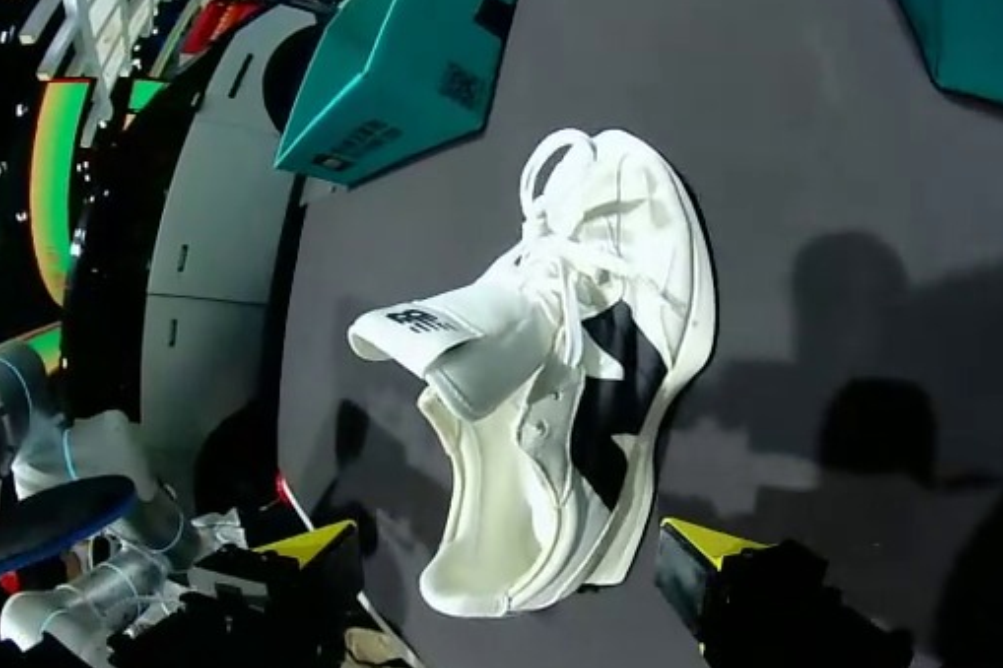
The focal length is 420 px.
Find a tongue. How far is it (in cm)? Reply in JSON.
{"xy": [475, 339], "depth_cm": 14.2}
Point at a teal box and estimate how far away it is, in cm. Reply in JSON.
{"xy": [406, 64], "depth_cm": 29.2}
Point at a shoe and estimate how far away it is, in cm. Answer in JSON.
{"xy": [554, 363], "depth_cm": 17.3}
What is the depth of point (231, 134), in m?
1.75
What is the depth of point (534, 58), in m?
0.32
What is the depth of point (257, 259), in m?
2.11
